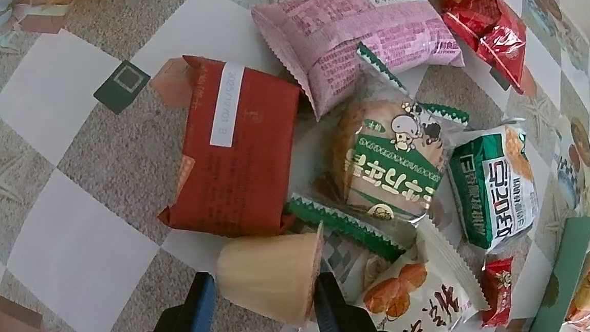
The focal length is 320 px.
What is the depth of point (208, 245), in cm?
13.5
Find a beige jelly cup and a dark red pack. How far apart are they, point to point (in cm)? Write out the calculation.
Beige jelly cup: at (271, 277), depth ≈ 11.1 cm
Dark red pack: at (235, 151), depth ≈ 11.4 cm
Gap across the image ≈ 4.7 cm
Depth gap = 11.4 - 11.1 = 0.3 cm
Distance = sqrt(gap across the image^2 + depth gap^2) = sqrt(4.7^2 + 0.3^2) = 4.7 cm
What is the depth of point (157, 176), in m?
0.135
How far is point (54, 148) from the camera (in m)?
0.129
